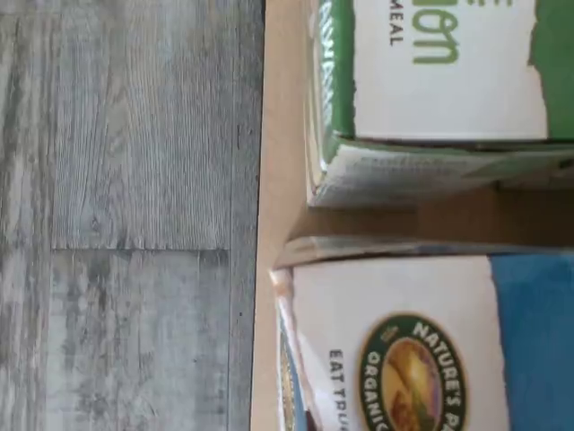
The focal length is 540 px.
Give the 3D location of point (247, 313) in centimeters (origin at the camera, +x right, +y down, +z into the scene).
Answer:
(-3.4, 6.5, 39.6)

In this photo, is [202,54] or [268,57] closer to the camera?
[268,57]

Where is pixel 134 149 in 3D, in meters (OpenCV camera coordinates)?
(-0.120, -0.056, 0.405)

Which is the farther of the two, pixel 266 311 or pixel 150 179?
pixel 150 179

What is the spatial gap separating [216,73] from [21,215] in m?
0.180

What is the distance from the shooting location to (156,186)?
0.403m

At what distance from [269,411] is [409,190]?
17.4 centimetres

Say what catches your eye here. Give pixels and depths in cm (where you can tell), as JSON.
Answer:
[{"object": "round green logo", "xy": [412, 364]}, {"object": "green box", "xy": [430, 91], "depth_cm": 11.7}]

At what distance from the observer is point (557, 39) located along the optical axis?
118mm

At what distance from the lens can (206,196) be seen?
1.316ft

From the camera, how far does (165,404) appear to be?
1.292ft

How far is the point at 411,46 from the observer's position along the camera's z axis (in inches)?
4.60

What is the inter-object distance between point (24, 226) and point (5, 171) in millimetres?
45

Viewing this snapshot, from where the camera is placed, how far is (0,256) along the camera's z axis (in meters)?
0.403

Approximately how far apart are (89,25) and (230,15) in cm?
10.7

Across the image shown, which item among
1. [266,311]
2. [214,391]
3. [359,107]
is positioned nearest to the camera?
[359,107]

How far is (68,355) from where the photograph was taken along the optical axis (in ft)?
1.304

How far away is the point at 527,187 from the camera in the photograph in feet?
1.006
